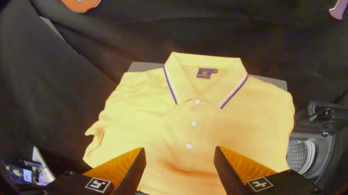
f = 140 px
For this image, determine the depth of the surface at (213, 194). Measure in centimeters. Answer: 16.7cm
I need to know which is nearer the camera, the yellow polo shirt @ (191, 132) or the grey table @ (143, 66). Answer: The yellow polo shirt
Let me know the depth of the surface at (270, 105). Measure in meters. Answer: 0.194m
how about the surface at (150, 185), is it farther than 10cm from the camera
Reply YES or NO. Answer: YES
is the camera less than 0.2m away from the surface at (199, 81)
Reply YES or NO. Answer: NO
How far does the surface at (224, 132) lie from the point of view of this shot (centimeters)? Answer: 19.8cm
